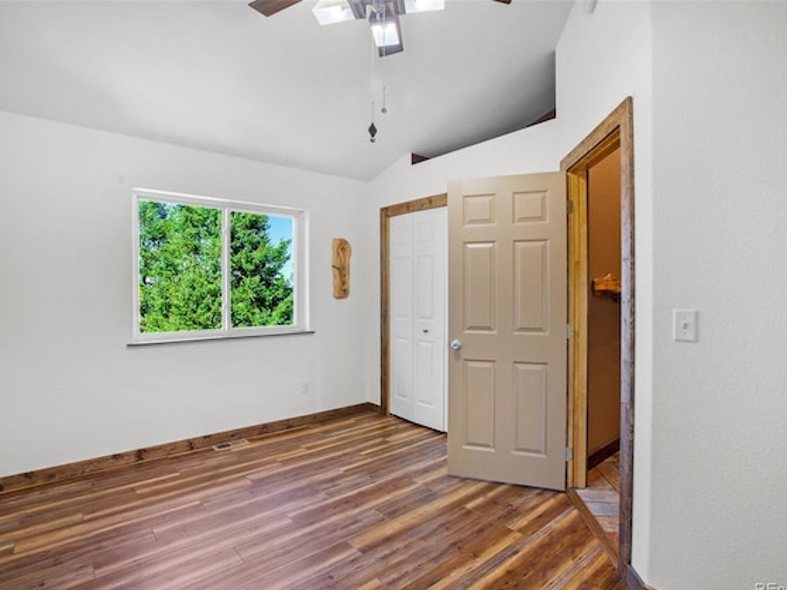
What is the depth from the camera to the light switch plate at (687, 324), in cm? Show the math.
Edges: (685, 309), (685, 342)
Physical size parallel to the image plane ~ 12.8 cm
Size in the image = 342 - 309 = 33 px
Focal length ~ 400 px
Distance = focal length * physical size / size in the image = 400 * 12.8 / 33 = 155.2 cm
